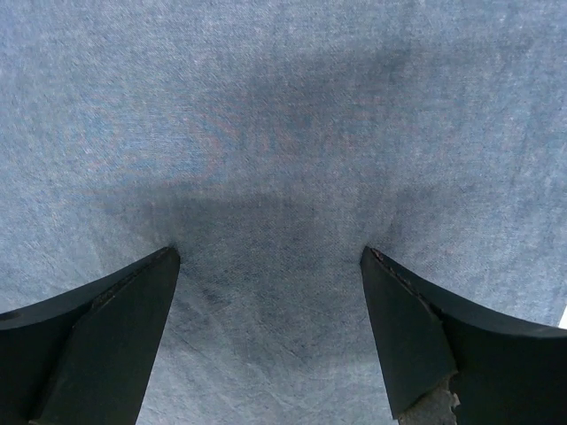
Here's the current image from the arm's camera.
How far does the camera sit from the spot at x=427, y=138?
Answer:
~128 mm
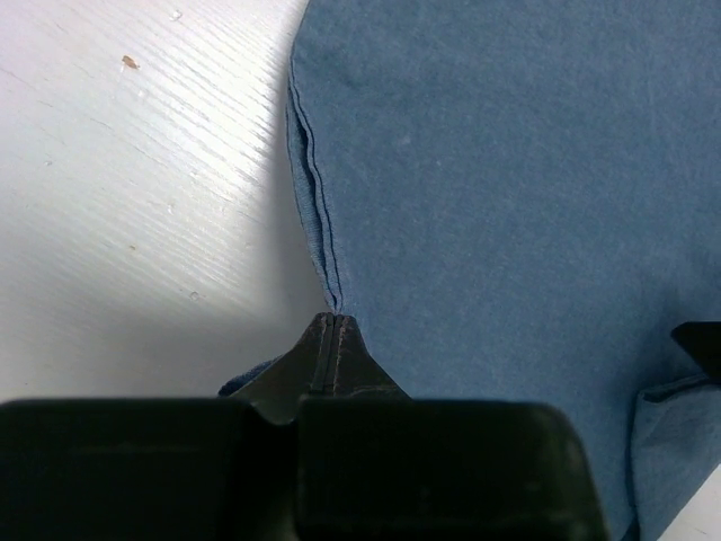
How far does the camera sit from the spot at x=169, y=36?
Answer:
~191 mm
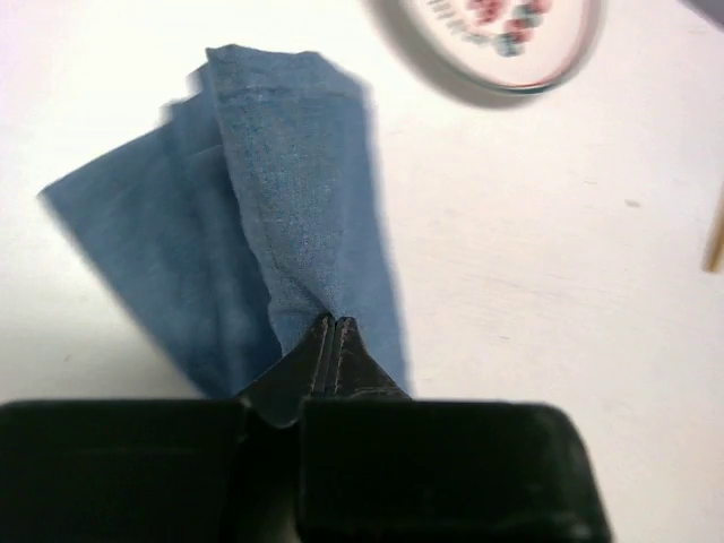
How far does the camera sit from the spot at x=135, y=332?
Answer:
~235 mm
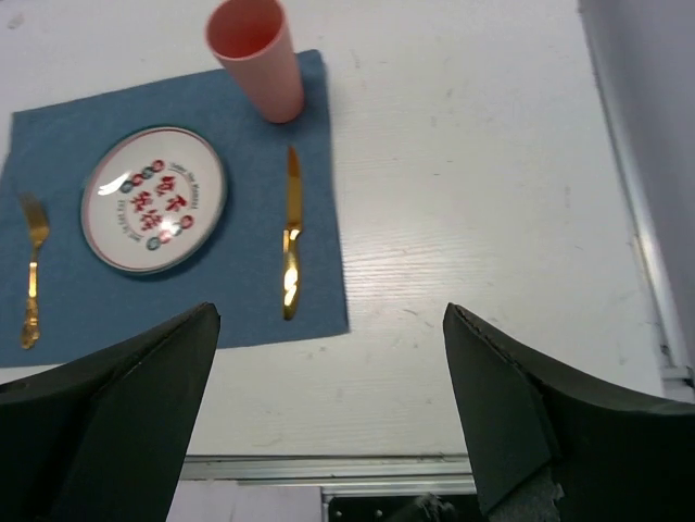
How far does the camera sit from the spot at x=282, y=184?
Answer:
~516 mm
